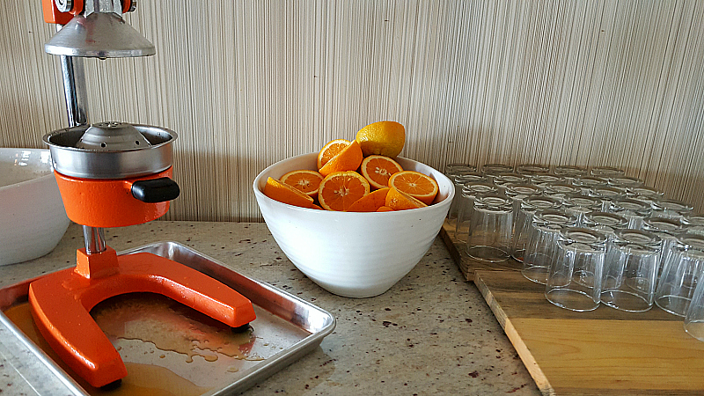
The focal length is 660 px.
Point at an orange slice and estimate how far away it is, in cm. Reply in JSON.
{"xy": [341, 190], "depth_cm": 82.7}
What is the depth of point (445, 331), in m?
0.752
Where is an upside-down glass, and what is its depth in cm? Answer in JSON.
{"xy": [577, 270], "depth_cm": 82.0}
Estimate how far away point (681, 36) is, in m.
0.972
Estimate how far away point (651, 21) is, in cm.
96.0
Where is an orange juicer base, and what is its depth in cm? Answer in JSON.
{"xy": [115, 280], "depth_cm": 76.4}
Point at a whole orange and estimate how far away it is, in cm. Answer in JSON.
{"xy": [382, 138], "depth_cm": 89.6}
